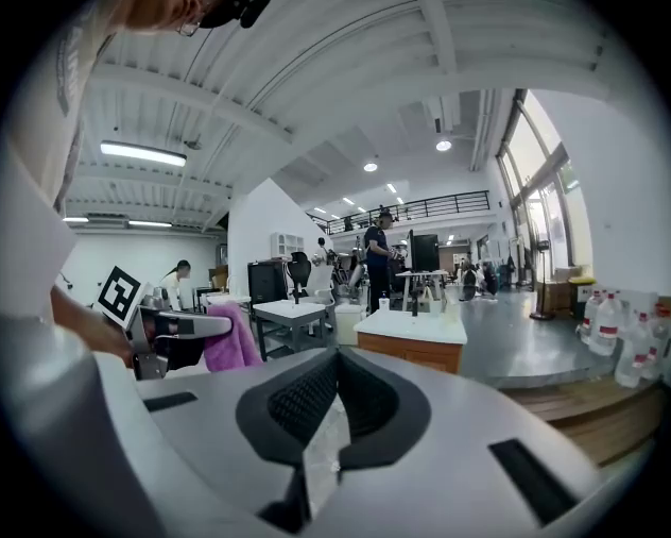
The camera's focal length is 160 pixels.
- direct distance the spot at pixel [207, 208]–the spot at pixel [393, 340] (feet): 16.5
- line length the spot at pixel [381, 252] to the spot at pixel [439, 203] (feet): 17.6
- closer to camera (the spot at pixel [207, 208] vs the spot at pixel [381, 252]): spot at pixel [381, 252]
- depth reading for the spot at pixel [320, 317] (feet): 4.8
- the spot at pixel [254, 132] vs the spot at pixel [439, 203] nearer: spot at pixel [254, 132]
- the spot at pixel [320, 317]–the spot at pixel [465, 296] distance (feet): 11.4
